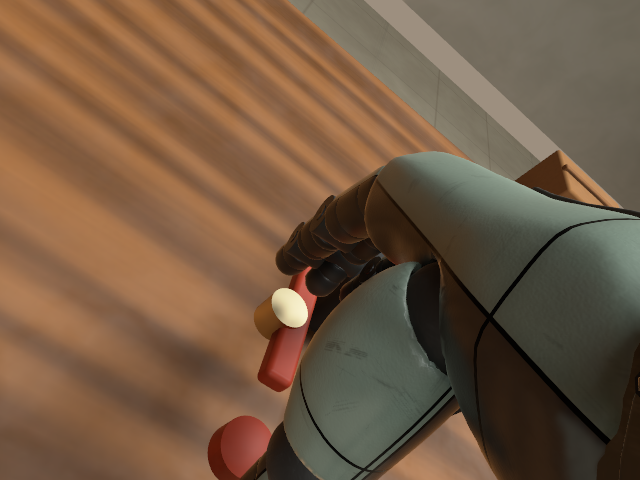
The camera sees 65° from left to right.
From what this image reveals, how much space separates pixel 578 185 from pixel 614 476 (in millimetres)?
603

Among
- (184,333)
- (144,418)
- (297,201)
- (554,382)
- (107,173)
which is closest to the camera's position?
(554,382)

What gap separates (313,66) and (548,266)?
0.489 m

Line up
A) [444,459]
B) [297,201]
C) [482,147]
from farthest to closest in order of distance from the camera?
[482,147]
[297,201]
[444,459]

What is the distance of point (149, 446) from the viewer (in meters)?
0.226

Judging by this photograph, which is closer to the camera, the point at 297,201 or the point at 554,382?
the point at 554,382

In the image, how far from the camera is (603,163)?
163.74 inches

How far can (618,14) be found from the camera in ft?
11.320

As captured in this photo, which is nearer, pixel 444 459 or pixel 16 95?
pixel 16 95

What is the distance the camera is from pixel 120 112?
323mm

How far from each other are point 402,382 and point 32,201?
23.5 cm

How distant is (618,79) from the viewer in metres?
3.718

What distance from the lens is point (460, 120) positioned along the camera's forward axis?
10.036 ft

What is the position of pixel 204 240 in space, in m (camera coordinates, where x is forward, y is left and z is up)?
(0.309, 0.071, 0.000)

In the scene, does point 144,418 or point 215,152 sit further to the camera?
point 215,152

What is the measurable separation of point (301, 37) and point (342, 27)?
2368mm

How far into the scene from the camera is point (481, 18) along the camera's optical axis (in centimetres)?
364.4

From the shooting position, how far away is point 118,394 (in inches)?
9.05

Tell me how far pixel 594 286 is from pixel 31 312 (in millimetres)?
232

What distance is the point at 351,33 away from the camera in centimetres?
274.6

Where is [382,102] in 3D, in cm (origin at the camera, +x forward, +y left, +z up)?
(57.6, -7.1, 15.7)

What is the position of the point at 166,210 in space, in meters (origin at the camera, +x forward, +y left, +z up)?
(0.303, 0.092, 0.018)

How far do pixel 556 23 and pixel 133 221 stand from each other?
13.201 ft
